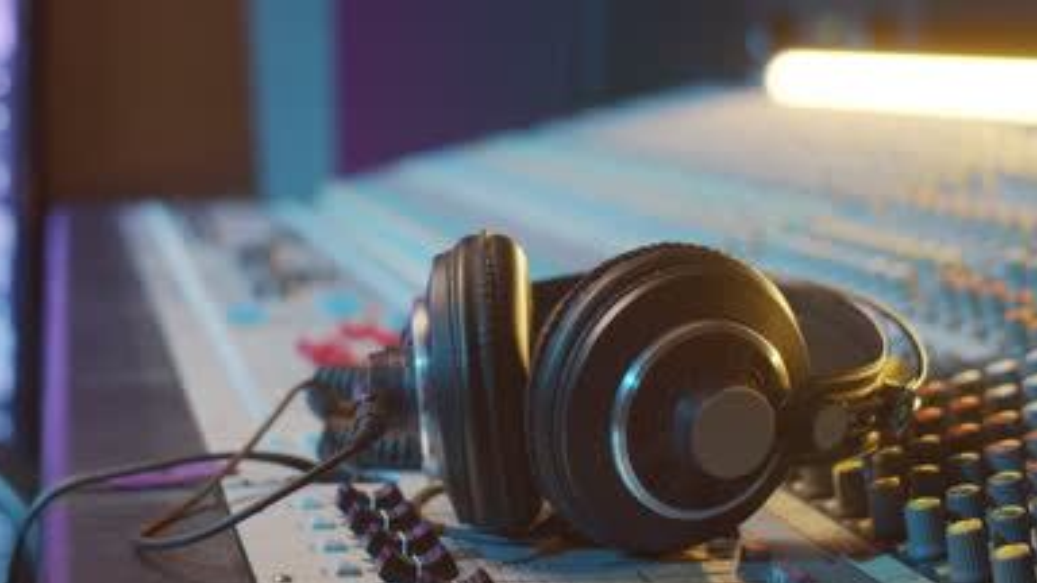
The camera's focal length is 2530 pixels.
[request] How far does the headphone ear cup at (603, 371) lie from the point of view of this shot? [inches]
[reply] 32.0 inches.
[request] Estimate the headphone ear cup at (603, 371)'s real width, not how big it looks in the image. [inches]
[reply] 4.0 inches.
[request] Could you tell me how long the black headphones is in the real world? [inches]
[reply] 7.1 inches.
[request] The black headphones — depth? [inches]
[reply] 32.0 inches.
[request] Please give distance of the headphone ear cup at (603, 371) from the black headphones at (635, 390). [inches]
[reply] 0.5 inches.
